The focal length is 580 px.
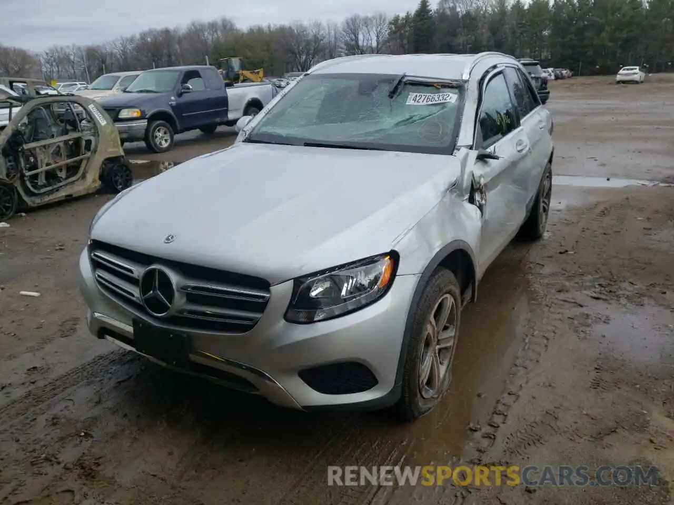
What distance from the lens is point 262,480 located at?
2592 millimetres

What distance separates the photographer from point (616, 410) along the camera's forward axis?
312 cm

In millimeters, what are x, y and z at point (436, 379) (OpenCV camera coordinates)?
(523, 670, 3078)

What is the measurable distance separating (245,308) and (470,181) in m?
1.61

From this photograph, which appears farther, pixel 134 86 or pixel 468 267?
pixel 134 86

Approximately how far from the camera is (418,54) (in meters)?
4.59

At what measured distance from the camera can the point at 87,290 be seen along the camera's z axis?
297cm

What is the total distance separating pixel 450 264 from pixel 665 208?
5.29 m

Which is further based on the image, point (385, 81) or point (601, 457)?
point (385, 81)

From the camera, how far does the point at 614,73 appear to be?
7044cm

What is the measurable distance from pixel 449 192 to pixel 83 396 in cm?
231

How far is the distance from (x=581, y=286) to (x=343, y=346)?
312 centimetres

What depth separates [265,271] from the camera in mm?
2359

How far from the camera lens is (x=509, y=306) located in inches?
175

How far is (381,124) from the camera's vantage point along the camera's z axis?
3.80m

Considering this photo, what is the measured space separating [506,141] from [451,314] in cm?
169

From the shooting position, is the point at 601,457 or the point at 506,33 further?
the point at 506,33

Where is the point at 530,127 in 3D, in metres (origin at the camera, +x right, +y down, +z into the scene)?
(1.68, -1.09, 5.08)

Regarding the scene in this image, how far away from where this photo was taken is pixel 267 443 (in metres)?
2.83

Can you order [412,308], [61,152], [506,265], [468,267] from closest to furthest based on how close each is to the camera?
[412,308] → [468,267] → [506,265] → [61,152]

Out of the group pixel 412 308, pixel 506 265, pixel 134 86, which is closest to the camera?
pixel 412 308

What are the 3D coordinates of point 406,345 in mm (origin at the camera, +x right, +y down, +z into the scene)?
(312, 418, 2611)

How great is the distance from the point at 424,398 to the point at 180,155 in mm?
10828
